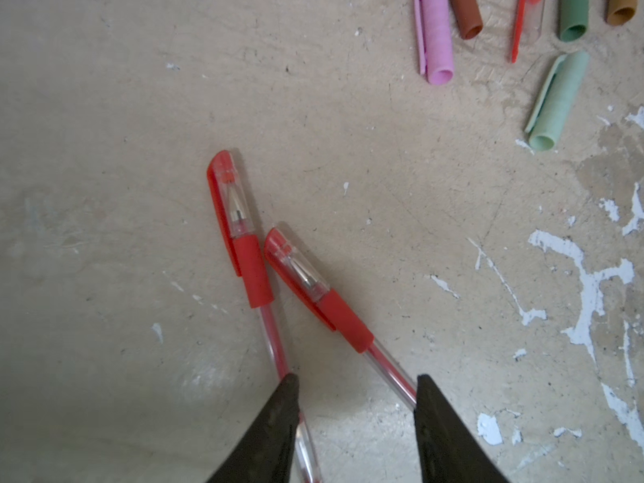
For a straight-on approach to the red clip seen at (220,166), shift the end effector 0.06 meters to the left and 0.06 meters up.
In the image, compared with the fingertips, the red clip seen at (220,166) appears higher.
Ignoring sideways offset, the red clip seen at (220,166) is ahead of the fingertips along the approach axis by 0.06 meters.
